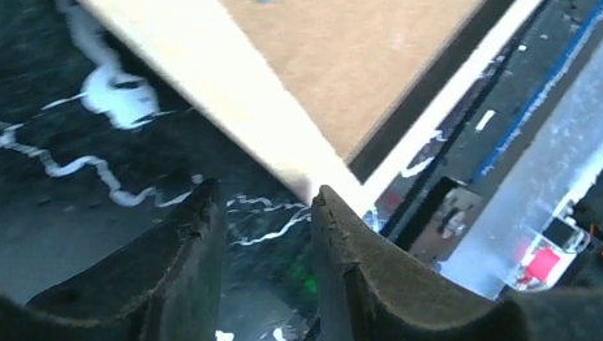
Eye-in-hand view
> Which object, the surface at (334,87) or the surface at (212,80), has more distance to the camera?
the surface at (334,87)
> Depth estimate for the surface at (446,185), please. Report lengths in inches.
12.6 inches
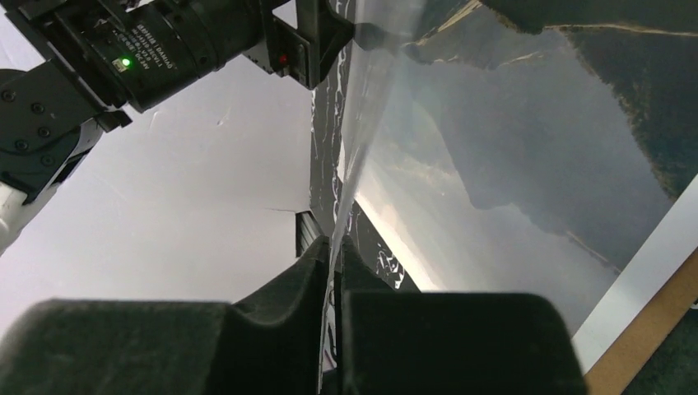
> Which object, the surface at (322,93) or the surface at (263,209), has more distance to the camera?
the surface at (263,209)
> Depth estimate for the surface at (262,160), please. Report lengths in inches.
21.9 inches
